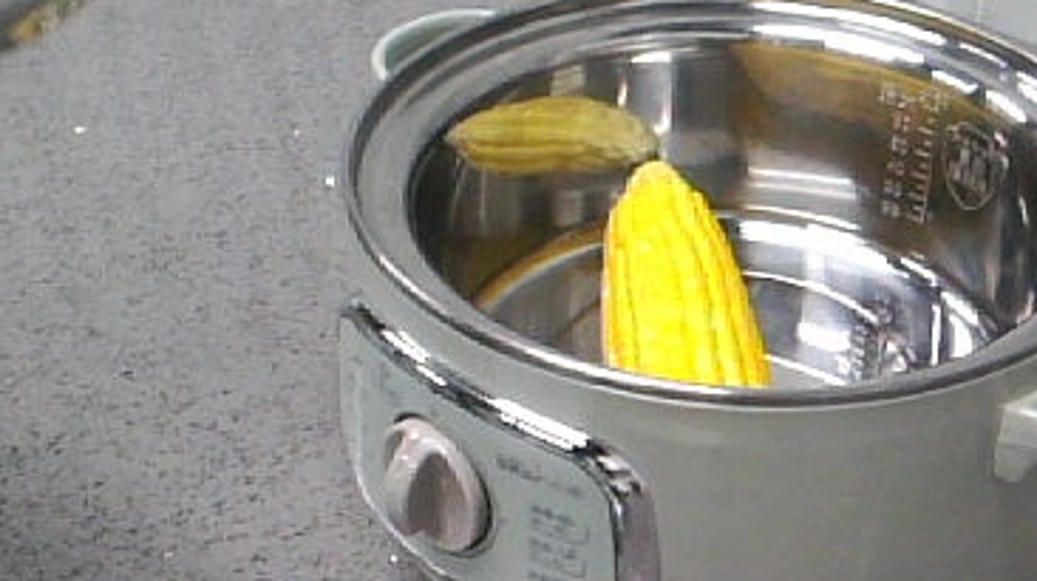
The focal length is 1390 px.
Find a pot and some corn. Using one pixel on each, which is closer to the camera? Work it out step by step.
Pot: pixel (925, 202), depth ≈ 50.0 cm
Corn: pixel (681, 318), depth ≈ 42.8 cm
Depths: 42.8 < 50.0
Closer to the camera: corn
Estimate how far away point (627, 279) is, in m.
0.449
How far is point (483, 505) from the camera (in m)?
0.370
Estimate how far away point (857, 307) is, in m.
0.510
